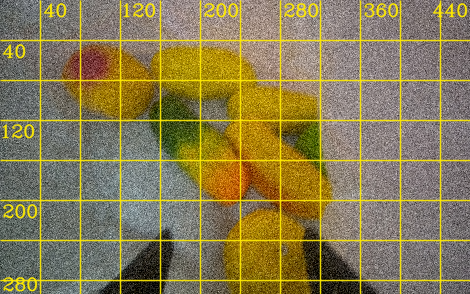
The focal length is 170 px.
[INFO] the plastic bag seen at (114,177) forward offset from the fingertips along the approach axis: 7 centimetres.
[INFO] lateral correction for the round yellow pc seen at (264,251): Right by 2 centimetres.
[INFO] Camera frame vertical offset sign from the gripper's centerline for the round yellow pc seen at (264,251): Down.
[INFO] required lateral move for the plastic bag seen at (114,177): Left.
